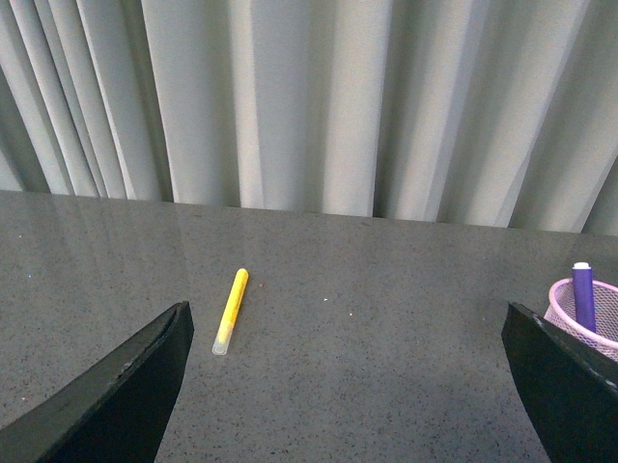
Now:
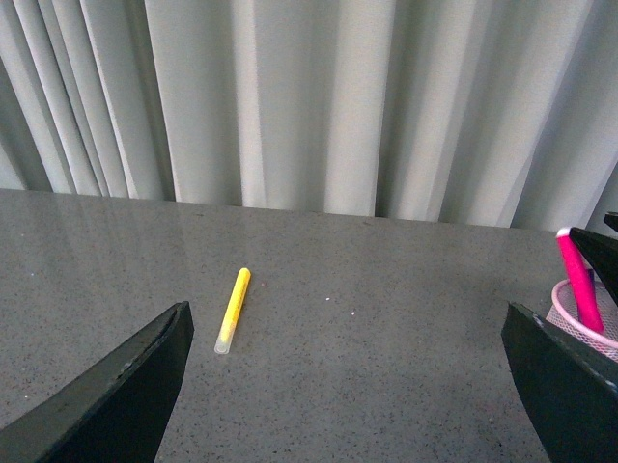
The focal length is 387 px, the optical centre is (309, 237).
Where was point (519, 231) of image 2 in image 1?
[517, 231]
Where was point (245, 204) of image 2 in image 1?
[243, 205]
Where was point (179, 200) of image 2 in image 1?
[177, 201]
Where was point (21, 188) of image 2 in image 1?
[19, 189]
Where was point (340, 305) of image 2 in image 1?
[338, 305]
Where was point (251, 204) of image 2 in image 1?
[249, 205]
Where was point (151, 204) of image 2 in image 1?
[149, 206]
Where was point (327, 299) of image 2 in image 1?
[325, 300]
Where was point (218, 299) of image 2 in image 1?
[216, 300]
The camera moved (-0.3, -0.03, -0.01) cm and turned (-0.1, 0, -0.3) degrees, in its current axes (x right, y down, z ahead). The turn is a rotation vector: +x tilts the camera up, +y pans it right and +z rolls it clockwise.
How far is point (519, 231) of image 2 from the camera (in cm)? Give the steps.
Match in image 1: (517, 231)
Lens distortion: small
Corrected for the turn = (517, 231) rotated by (0.1, 0, 0.3) degrees = (517, 231)
Parallax in x = 517 - 519 = -2 px, too small to triangulate
Depth ≈ 66.1 cm
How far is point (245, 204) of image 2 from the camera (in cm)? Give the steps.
Match in image 1: (243, 205)
Lens distortion: small
Corrected for the turn = (243, 205) rotated by (0.1, 0, 0.3) degrees = (243, 204)
Parallax in x = 243 - 245 = -2 px, too small to triangulate
Depth ≈ 70.6 cm
